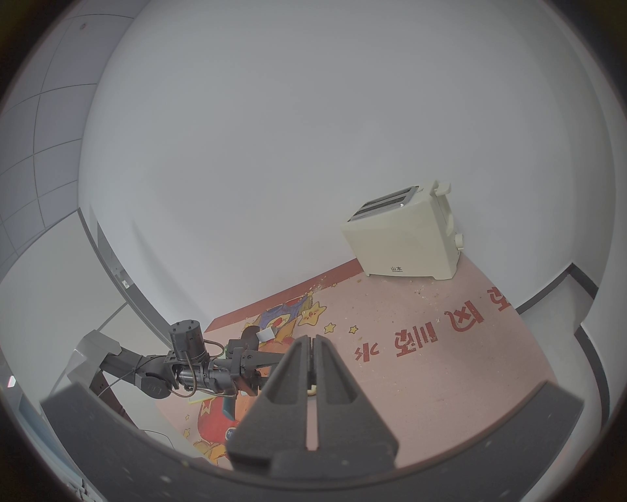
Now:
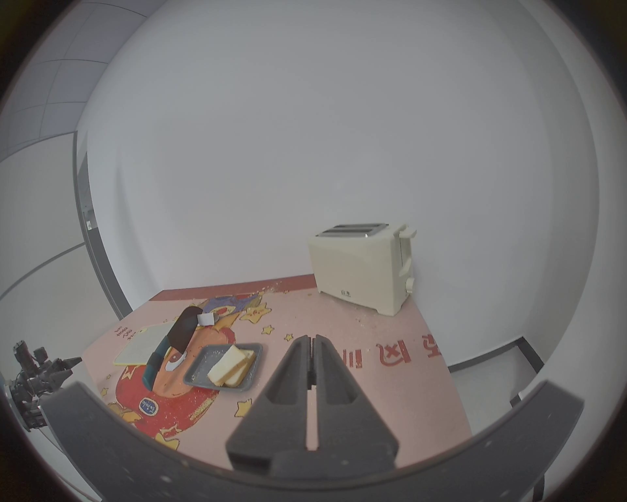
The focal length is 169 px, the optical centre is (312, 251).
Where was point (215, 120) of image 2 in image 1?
[208, 146]
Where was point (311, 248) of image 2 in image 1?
[347, 234]
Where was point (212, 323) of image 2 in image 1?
[272, 336]
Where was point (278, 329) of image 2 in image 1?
[339, 325]
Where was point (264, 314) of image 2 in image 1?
[321, 314]
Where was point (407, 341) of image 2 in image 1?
[473, 300]
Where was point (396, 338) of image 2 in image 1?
[462, 300]
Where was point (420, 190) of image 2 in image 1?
[434, 141]
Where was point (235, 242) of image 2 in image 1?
[270, 253]
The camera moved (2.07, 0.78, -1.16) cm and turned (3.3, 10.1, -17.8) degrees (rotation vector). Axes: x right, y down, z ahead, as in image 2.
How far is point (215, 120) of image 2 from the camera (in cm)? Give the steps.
Same point in image 1: (208, 146)
Lens distortion: too large to triangulate
Depth by eye ≈ 46.0 cm
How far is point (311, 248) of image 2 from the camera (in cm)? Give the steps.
Same point in image 1: (347, 234)
Lens distortion: small
Without the rotation = (347, 234) rotated by (-3.3, -10.1, 17.8) degrees = (319, 251)
Shift in x = 319 − 311 = 8 px, too small to triangulate
Depth by eye ≈ 42.1 cm
